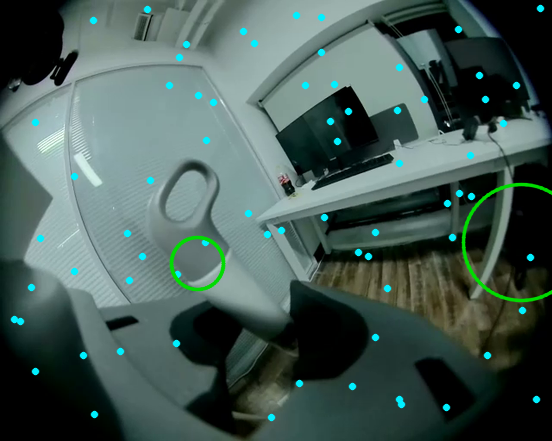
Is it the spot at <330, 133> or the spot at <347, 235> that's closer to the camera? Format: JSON {"estimate": "spot at <330, 133>"}
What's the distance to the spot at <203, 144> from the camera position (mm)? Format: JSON {"estimate_mm": 727}
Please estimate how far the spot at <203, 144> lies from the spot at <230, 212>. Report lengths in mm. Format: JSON {"estimate_mm": 489}
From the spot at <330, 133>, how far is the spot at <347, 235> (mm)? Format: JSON {"estimate_mm": 985}
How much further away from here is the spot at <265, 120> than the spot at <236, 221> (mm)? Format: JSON {"estimate_mm": 345}
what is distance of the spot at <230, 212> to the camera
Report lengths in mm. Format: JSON {"estimate_mm": 787}
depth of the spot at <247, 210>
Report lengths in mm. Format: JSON {"estimate_mm": 867}
